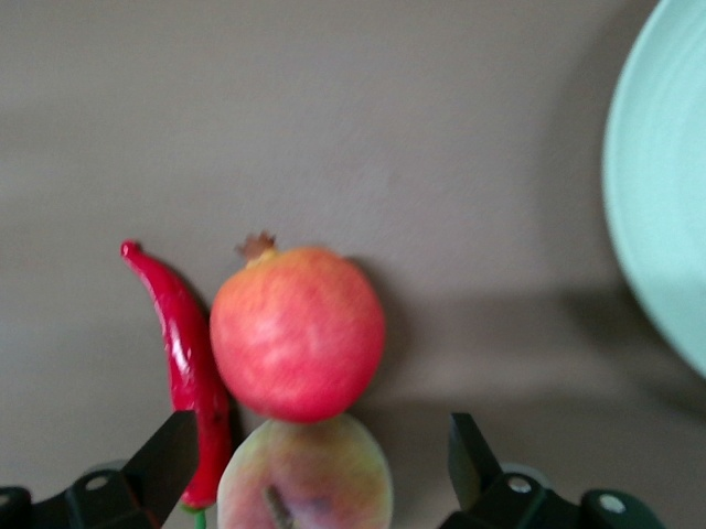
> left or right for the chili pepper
I'd say left.
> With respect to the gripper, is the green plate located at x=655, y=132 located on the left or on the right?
right
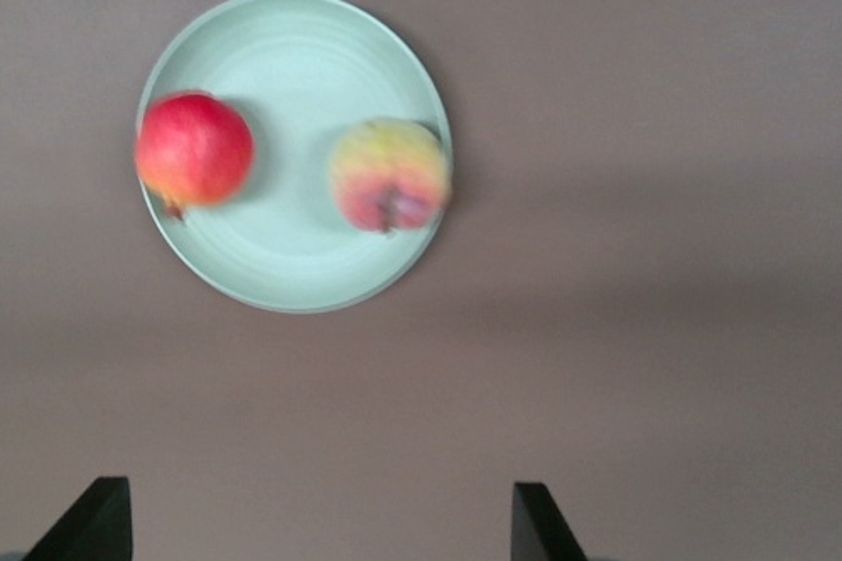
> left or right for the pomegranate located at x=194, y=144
I'd say left.
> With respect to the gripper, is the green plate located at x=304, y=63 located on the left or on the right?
left
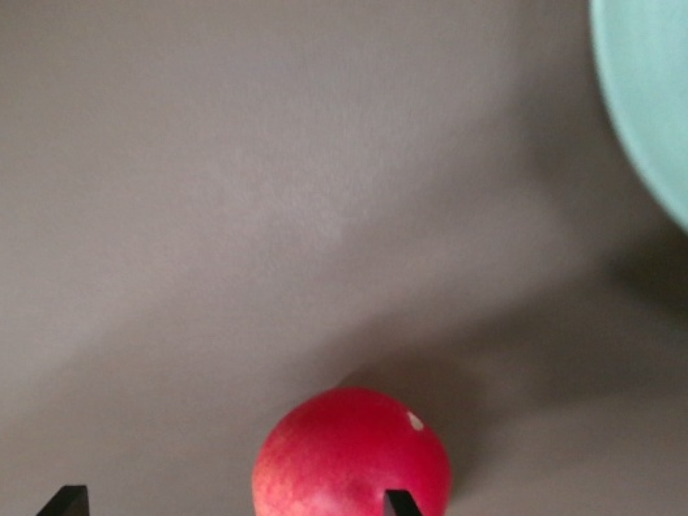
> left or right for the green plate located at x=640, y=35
I'd say right.
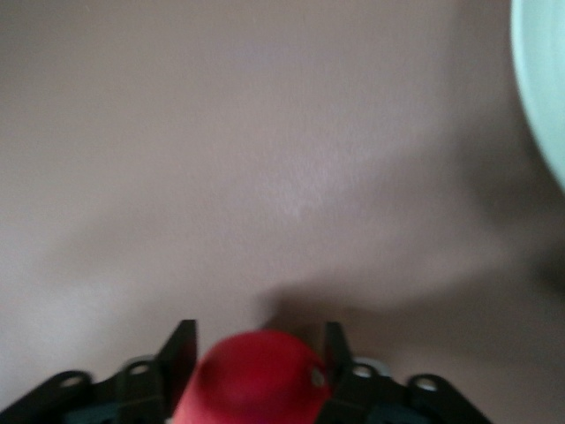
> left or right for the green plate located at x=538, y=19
I'd say right.
